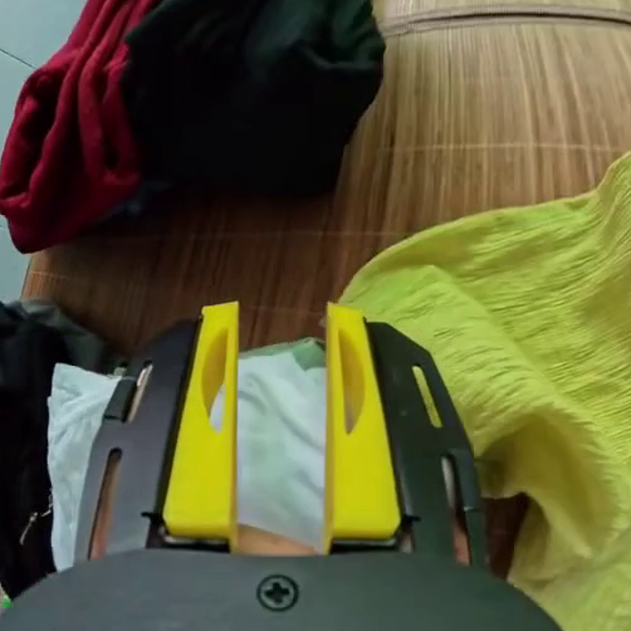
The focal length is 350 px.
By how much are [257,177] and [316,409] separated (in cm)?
20.7

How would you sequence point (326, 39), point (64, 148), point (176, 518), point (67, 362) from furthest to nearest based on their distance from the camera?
point (67, 362)
point (64, 148)
point (326, 39)
point (176, 518)

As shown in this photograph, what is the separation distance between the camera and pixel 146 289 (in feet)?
1.398

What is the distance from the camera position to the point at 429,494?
0.069 metres

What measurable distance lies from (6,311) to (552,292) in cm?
71.4

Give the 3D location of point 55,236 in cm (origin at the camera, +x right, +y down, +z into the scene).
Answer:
(-31.8, -9.8, 35.5)

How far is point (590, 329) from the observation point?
20.0 centimetres

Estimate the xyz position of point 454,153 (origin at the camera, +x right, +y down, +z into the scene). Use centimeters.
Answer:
(12.0, -13.6, 27.2)

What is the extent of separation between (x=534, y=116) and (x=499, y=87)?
0.149ft

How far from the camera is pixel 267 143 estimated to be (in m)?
0.258

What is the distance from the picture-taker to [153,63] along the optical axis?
20.9cm

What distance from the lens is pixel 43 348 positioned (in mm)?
372

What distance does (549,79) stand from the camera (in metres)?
0.236

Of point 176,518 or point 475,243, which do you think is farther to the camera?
point 475,243

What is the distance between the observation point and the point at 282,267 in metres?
0.333

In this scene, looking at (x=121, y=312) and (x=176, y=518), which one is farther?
(x=121, y=312)

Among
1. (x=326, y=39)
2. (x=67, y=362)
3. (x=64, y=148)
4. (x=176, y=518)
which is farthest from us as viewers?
(x=67, y=362)

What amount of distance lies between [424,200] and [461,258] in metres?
0.067

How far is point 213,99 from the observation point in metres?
0.237

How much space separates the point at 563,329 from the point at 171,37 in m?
0.342

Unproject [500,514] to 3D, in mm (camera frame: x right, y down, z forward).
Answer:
(134, 138, 208)

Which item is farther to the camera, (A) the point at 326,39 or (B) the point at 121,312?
(B) the point at 121,312

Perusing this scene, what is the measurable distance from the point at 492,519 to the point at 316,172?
1.009ft
